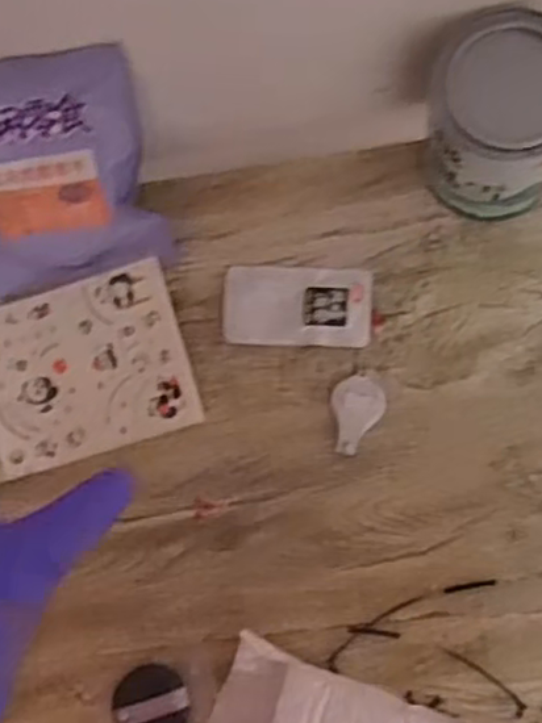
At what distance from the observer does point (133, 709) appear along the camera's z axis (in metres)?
0.618

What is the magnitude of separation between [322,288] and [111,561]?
254 millimetres

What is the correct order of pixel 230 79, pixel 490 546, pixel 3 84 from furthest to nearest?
pixel 230 79 > pixel 490 546 > pixel 3 84

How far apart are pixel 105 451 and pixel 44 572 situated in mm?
286

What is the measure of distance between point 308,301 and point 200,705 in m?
0.296

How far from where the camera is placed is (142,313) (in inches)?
26.31

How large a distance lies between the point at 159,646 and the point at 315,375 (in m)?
0.223

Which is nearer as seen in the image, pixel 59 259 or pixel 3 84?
pixel 3 84

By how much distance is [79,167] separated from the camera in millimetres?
599

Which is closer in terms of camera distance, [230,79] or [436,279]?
[436,279]

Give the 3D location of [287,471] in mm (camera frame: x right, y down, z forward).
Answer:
(12, 79, 640)

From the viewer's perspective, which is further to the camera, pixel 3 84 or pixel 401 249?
pixel 401 249

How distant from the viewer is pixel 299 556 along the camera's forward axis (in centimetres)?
62.8

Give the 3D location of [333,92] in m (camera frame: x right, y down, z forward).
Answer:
(0.078, -0.335, 1.094)

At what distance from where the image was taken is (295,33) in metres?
1.077

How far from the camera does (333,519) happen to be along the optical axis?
0.630 metres

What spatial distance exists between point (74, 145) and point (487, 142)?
271 millimetres

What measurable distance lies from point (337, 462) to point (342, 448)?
14 mm

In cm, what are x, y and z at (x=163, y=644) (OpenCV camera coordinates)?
(-7.6, 20.2, 63.2)

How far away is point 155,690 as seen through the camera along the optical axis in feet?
2.038

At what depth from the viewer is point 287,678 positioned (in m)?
0.594

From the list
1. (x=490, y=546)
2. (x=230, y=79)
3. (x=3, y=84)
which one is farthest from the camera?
(x=230, y=79)

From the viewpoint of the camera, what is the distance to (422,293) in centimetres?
64.9
